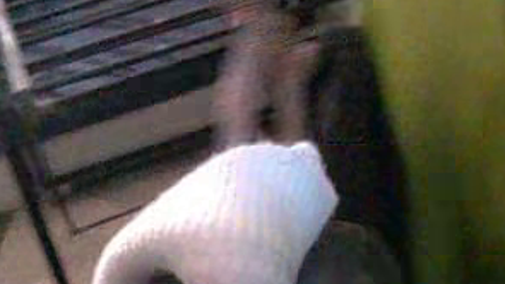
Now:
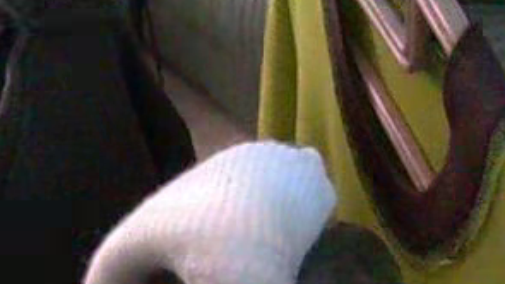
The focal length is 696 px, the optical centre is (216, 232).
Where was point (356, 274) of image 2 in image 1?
on the gripper
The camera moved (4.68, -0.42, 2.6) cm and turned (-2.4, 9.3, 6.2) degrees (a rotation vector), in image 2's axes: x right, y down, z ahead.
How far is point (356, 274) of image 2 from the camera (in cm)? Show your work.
Same point in image 1: it moves with the camera, so can't triangulate
Depth by eye ~ 7.4 cm
